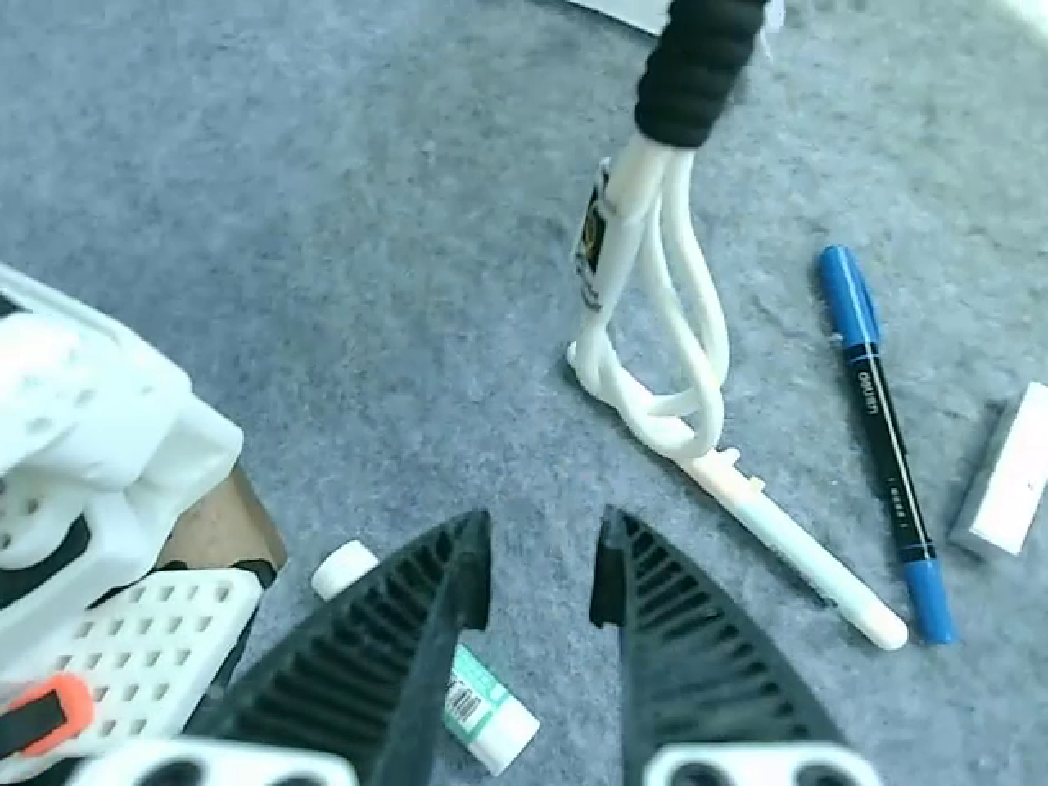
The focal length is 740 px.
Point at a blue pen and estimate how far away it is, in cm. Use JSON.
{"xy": [876, 426], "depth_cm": 24.8}
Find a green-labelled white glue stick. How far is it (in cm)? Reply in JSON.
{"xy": [488, 718], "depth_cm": 20.9}
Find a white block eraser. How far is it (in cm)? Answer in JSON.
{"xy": [1002, 475], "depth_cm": 23.4}
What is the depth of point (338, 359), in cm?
26.6
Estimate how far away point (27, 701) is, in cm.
20.3
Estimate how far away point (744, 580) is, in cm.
23.9
